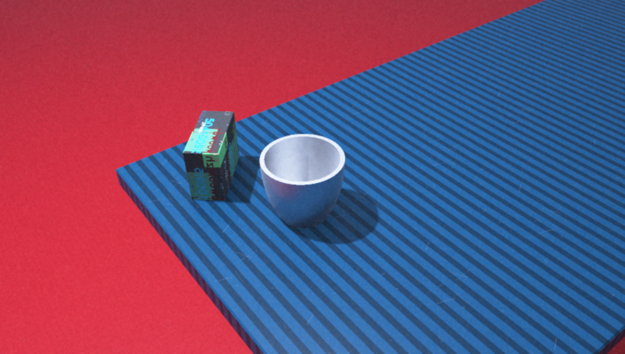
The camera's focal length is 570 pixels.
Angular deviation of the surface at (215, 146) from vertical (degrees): 89
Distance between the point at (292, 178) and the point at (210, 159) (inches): 4.1
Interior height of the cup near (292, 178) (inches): 3.1
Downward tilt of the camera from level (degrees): 38
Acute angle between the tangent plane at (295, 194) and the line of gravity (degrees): 3
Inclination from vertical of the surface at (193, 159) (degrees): 0
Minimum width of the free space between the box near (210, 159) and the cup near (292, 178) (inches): 2.1
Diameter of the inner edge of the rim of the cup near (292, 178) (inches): 3.5
